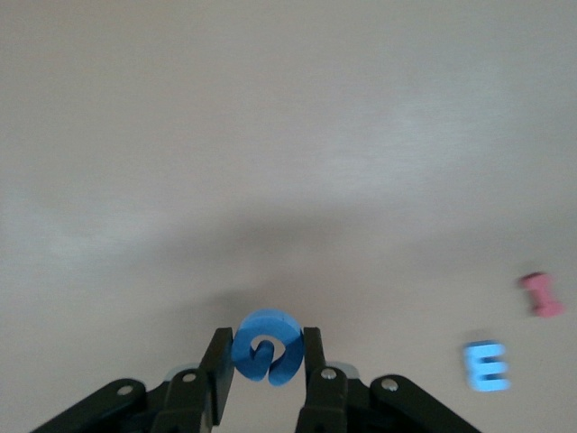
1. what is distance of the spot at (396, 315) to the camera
Around 27.2 centimetres.
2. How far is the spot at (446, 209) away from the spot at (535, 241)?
Around 6.9 centimetres.
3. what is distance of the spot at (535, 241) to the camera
Around 25.8 centimetres.
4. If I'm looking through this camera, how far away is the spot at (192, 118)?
Around 27.3 centimetres.
